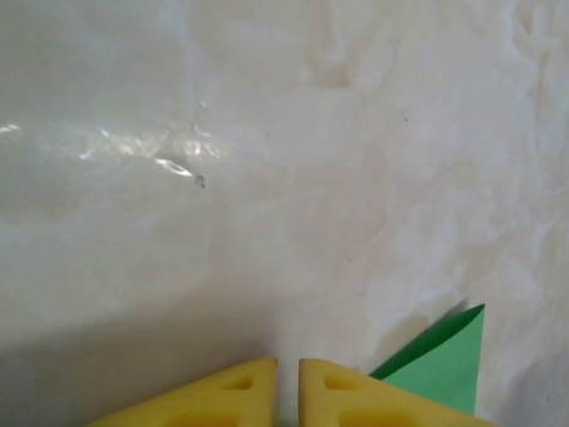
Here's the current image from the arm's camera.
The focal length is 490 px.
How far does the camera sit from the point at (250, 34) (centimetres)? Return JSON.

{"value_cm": 7.8}

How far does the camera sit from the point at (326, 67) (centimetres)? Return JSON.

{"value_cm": 9.1}

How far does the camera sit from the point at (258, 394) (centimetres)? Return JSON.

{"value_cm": 7.6}

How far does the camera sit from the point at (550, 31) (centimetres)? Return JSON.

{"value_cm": 15.7}

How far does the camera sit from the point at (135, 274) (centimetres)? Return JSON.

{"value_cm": 7.2}

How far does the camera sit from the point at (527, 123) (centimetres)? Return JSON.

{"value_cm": 15.8}

